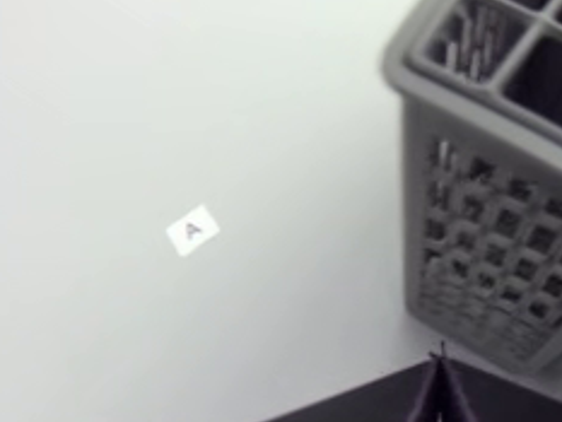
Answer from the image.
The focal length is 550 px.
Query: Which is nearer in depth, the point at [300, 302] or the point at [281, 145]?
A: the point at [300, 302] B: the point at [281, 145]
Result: A: the point at [300, 302]
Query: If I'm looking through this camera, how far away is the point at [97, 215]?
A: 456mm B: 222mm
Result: B: 222mm
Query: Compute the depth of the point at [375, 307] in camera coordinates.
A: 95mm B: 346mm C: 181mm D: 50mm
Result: C: 181mm
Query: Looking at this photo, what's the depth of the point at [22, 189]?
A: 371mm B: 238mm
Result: B: 238mm
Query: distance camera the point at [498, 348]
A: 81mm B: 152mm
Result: B: 152mm
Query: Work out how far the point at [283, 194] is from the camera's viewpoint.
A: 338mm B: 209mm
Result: B: 209mm
